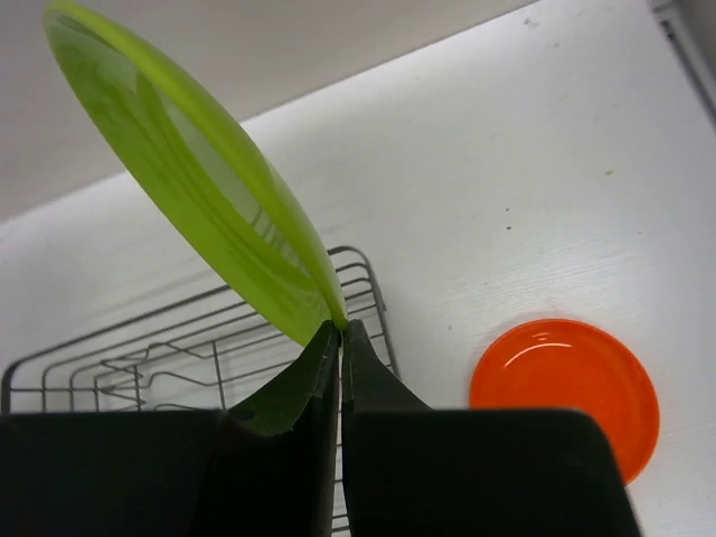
<question>Say how far pixel (x=94, y=307) is from pixel (x=633, y=361). Report lengths in millimetres.</question>
<answer>Pixel (x=94, y=307) and pixel (x=633, y=361) sit about 606mm from each other.</answer>
<question>Where along the depth axis is pixel (x=292, y=237), counting from the camera, in millimetres?</question>
<answer>The distance between the camera and pixel (x=292, y=237) comes out to 131mm.</answer>
<question>Which object, pixel (x=554, y=345) or pixel (x=100, y=244), has more distance to the camera?</question>
<answer>Between pixel (x=554, y=345) and pixel (x=100, y=244), the one lying at greater depth is pixel (x=100, y=244).</answer>
<question>Next, the distance between pixel (x=17, y=67) and pixel (x=655, y=397). Report lengths in millimetres.</question>
<answer>The estimated distance from pixel (x=655, y=397) to pixel (x=17, y=67) is 671mm.</answer>
<question>Guess how far pixel (x=94, y=307) is from the lens. Report lengths in millimetres.</question>
<answer>By my estimate, pixel (x=94, y=307) is 563mm from the camera.</answer>
<question>Pixel (x=633, y=361) is how far from the camera, in millimetres?</question>
<answer>The camera sees pixel (x=633, y=361) at a depth of 374mm.</answer>
